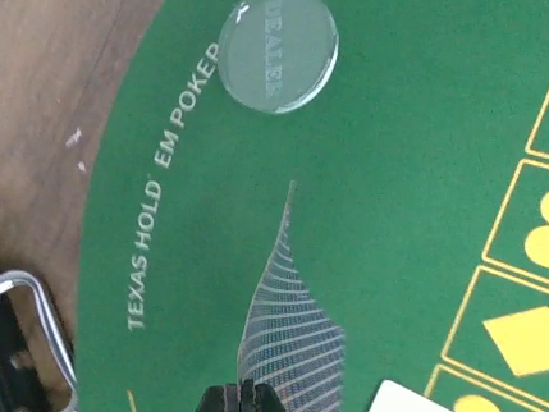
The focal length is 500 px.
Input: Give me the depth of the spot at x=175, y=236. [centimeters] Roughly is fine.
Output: 27 cm from the camera.
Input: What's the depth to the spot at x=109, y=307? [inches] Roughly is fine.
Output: Somewhere near 11 in.
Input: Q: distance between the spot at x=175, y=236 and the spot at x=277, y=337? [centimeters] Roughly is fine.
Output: My estimate is 15 cm.
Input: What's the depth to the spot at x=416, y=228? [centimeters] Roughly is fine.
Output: Around 22 cm.
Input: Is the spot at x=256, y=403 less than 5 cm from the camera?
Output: no
